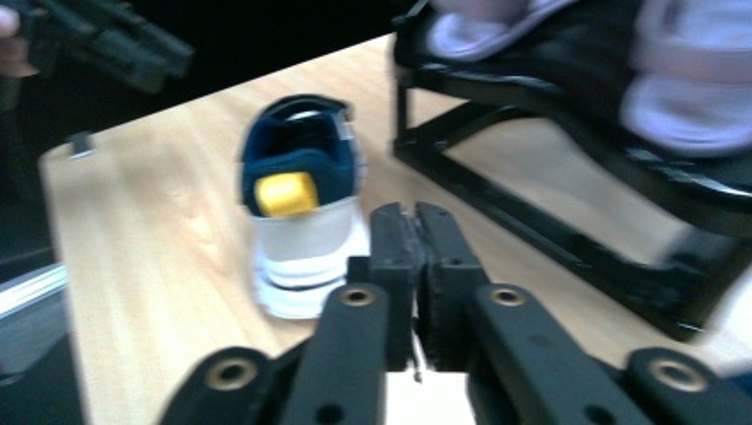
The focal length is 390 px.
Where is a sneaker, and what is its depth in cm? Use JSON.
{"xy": [304, 165], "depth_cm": 19.9}
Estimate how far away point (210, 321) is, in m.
0.251
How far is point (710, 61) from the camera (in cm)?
15.2
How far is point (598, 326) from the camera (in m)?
0.232
